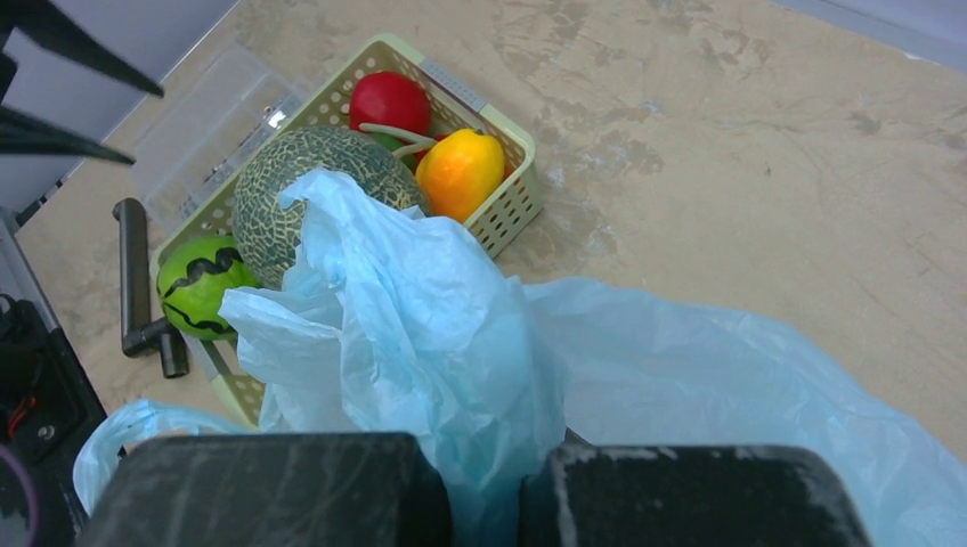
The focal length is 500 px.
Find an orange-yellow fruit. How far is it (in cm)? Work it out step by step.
Position in the image: (461, 165)
Endpoints: (434, 145), (486, 198)
Size in pixels = √((486 - 434)² + (198 - 145)²) = 74 px
Physical size ≈ 5.4 cm
Distance = focal length × physical size / size in pixels = 500 × 5.4 / 74 = 36.5 cm
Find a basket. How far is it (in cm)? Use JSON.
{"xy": [509, 210], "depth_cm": 38.0}
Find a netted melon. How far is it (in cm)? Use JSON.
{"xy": [336, 148], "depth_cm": 27.2}
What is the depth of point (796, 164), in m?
0.38
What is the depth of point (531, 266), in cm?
41.4
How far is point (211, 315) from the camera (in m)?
0.35
